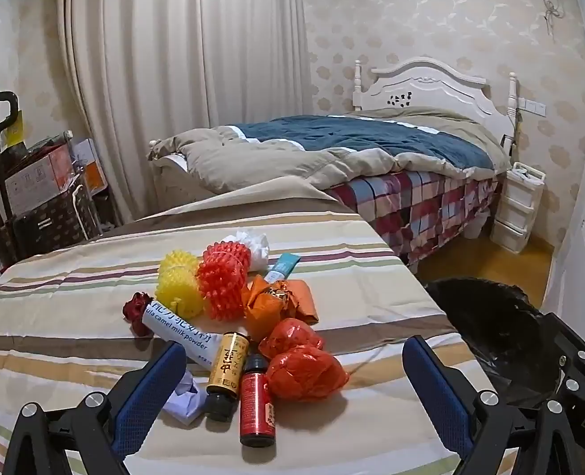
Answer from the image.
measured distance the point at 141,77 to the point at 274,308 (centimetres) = 205.7
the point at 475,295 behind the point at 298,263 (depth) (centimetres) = 5.9
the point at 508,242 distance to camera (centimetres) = 145.6
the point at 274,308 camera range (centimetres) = 21.6
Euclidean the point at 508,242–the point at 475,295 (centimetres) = 158.7
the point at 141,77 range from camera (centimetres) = 148.3
